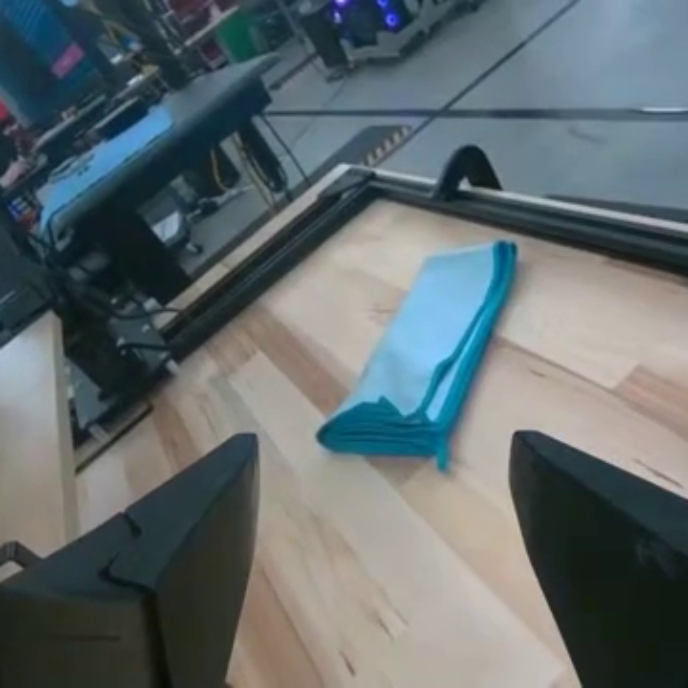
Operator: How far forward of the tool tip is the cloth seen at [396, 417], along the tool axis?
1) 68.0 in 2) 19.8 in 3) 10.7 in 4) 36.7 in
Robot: 3) 10.7 in
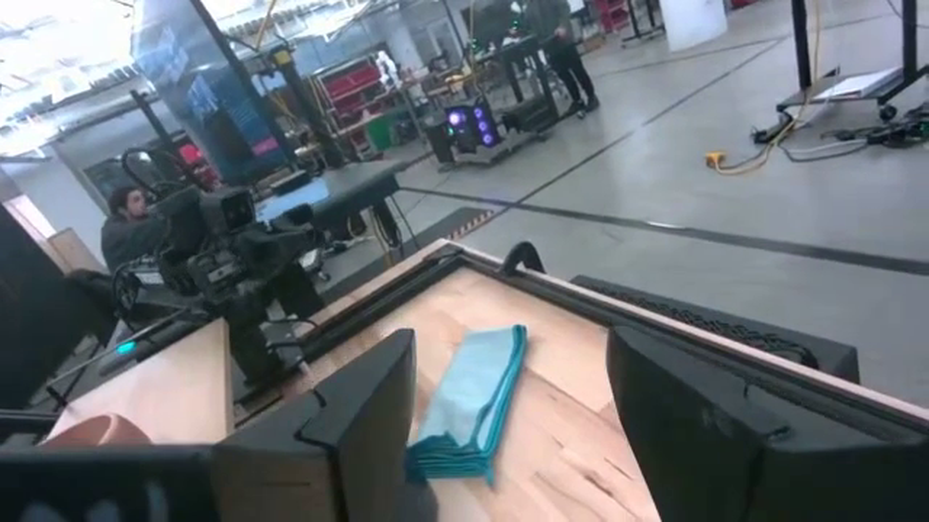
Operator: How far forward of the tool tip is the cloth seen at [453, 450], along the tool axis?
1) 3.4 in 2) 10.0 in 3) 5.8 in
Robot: 2) 10.0 in
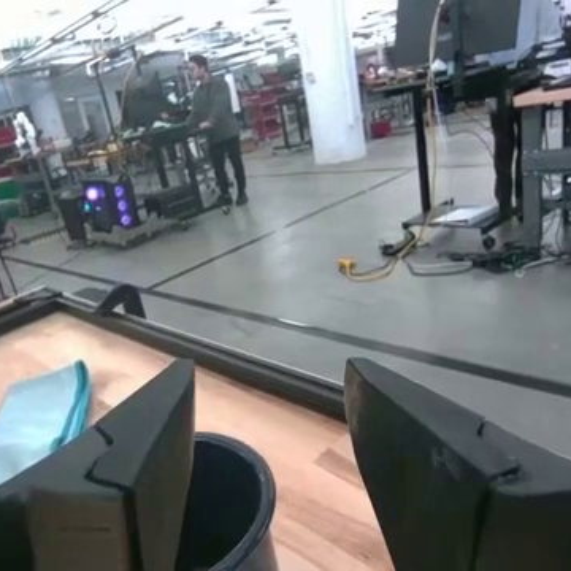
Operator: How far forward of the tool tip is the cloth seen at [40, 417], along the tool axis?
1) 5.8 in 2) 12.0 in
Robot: 2) 12.0 in
